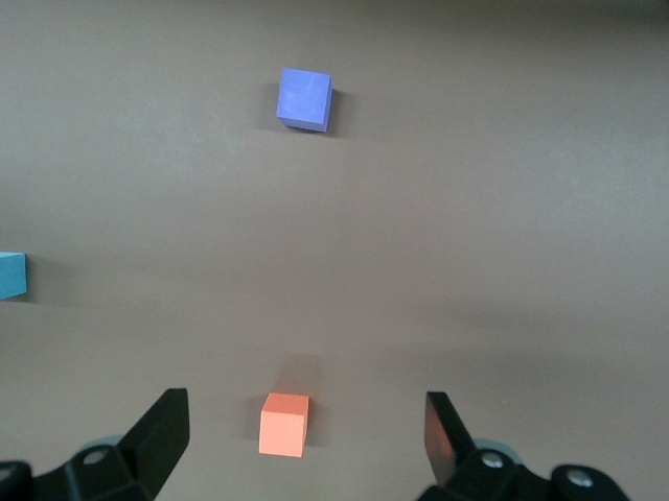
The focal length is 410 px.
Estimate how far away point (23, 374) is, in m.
0.621
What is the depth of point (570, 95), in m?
0.546
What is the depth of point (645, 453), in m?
0.602
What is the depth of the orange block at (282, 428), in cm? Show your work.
Actual size: about 8.0 cm
Edges: (280, 454), (286, 395)
Size in pixels = sqrt((286 - 280)^2 + (454 - 395)^2) = 59 px
Depth = focal length * actual size / size in pixels = 410 * 8.0 / 59 = 55.6 cm
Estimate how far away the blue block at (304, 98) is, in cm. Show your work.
Actual size: about 6.8 cm
Edges: (300, 127), (309, 71)
Size in pixels = sqrt((309 - 300)^2 + (127 - 71)^2) = 57 px
Depth = focal length * actual size / size in pixels = 410 * 6.8 / 57 = 48.9 cm
